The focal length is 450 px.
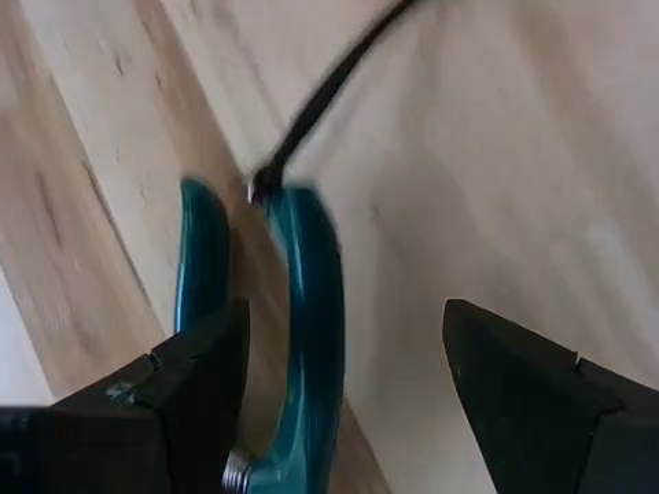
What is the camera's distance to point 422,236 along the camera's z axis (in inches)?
5.11

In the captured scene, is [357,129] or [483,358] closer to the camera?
[483,358]

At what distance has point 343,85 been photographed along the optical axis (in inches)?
5.25

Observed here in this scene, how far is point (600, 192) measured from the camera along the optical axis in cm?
12.5

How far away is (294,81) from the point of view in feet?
0.446

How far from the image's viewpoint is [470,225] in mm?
128

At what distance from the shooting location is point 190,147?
0.139 m

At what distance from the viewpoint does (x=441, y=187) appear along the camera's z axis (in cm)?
13.0

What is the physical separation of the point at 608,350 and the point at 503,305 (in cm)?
3.0

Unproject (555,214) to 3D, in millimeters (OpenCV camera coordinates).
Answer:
(63, -9, 126)

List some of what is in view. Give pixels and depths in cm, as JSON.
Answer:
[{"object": "glossy teal-handled pruner", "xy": [305, 294], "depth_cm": 11.3}]

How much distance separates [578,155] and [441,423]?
84 millimetres

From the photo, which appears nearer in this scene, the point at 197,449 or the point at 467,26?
the point at 197,449

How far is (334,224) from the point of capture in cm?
13.3

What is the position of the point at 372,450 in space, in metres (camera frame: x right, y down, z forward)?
(0.013, 0.059, 0.129)

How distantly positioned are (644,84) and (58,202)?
180 millimetres

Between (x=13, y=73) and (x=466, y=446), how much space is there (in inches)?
7.45
